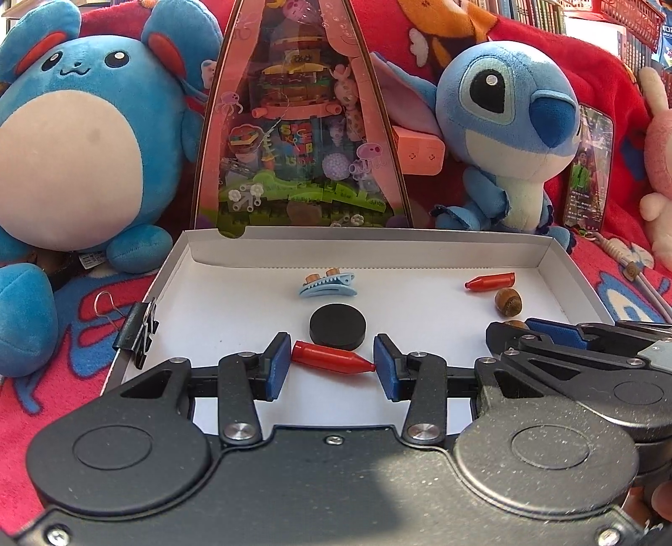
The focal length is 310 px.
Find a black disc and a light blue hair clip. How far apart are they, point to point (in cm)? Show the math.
Black disc: at (337, 332), depth ≈ 17.8 cm
Light blue hair clip: at (329, 284), depth ≈ 19.7 cm
Difference in the image plane ≈ 2.7 cm
Depth difference = 19.7 - 17.8 = 1.9 cm
Straight-line distance = sqrt(difference in the image plane^2 + depth difference^2) = sqrt(2.7^2 + 1.9^2) = 3.3 cm
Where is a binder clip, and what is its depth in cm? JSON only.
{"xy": [137, 336], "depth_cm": 13.3}
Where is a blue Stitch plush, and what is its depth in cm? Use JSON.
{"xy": [508, 122], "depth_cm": 18.0}
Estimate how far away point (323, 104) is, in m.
0.19
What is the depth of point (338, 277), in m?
0.20
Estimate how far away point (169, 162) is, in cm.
19.6
